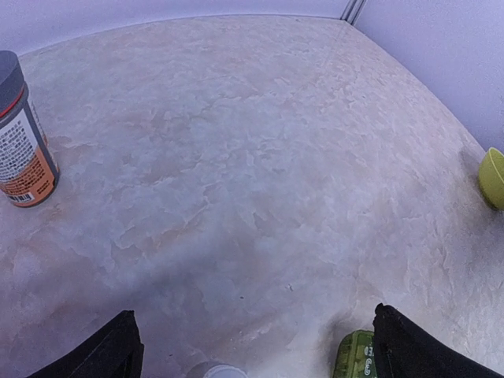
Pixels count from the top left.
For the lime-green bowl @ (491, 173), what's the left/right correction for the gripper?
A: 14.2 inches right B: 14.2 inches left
A
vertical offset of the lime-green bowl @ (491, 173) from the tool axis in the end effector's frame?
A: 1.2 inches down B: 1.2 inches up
A
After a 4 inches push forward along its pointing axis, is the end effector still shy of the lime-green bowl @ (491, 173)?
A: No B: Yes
B
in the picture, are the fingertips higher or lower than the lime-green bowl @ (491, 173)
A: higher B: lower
B
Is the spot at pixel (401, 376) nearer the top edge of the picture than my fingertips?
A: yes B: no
B
